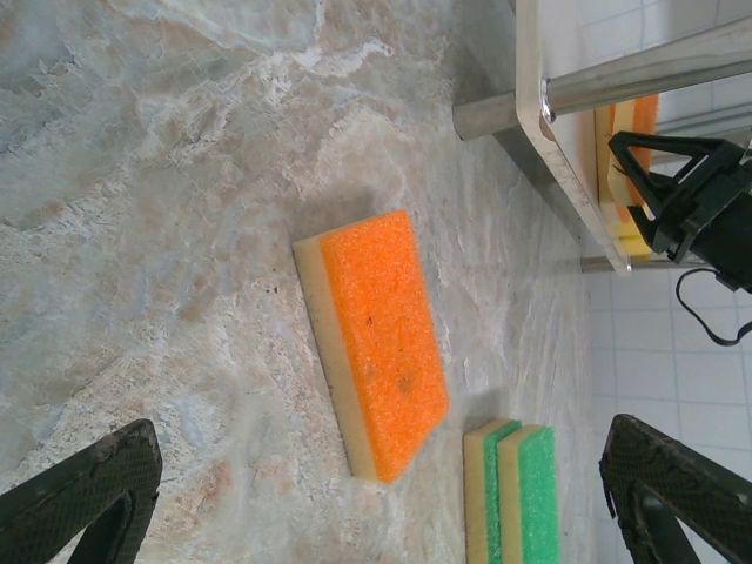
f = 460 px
Input: Give me the fingertip distance to the green sponge at 525,451.
Output: about 0.248 m
Input: Vertically, in the gripper's view, how far is the metal leg at 717,53 from the jaws' center line?
Output: 0.070 m up
Input: Right or left: which way to slide the gripper toward the metal leg at 717,53?
Output: right
